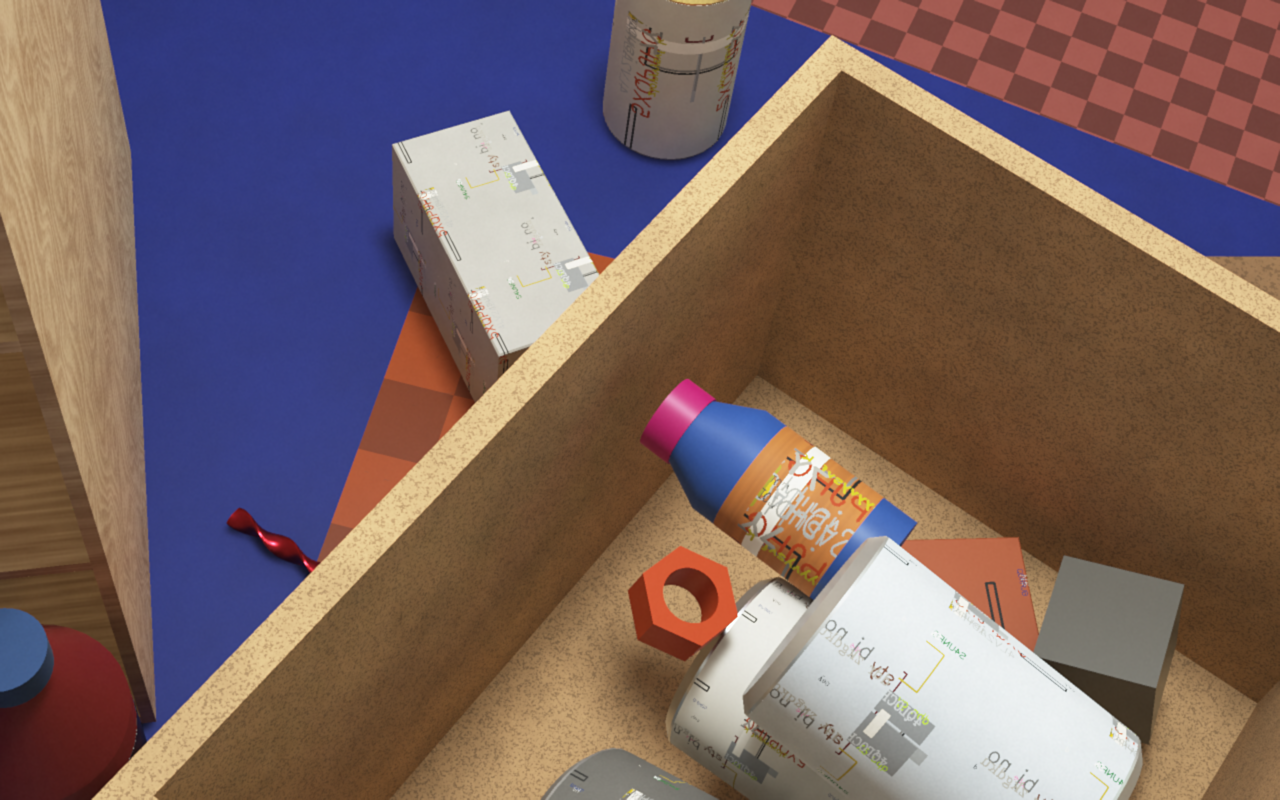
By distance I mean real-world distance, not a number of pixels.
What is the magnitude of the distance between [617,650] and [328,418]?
177 mm

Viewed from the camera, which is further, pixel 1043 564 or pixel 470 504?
pixel 1043 564

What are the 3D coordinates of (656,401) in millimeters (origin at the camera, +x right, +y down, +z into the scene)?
(7, 1, 773)

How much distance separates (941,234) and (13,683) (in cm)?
39.1

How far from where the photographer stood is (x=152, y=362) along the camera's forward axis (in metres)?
0.880

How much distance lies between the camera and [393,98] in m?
0.981

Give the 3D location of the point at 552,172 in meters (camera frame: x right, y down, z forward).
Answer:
(-0.045, -0.118, 0.965)

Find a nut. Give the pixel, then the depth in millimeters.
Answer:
(696, 581), 659 millimeters

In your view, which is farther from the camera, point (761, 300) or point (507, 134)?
point (507, 134)

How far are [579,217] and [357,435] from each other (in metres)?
0.170

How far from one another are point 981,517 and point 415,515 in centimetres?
35.6

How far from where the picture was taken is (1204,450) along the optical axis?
0.744m

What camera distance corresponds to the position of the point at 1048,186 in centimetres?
70.2

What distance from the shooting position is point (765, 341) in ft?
2.886

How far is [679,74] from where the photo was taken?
917 millimetres

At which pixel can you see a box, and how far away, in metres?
(485, 242), 0.846 metres

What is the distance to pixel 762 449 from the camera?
2.197 ft

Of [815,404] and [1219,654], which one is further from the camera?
[815,404]

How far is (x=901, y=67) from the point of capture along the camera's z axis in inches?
40.51
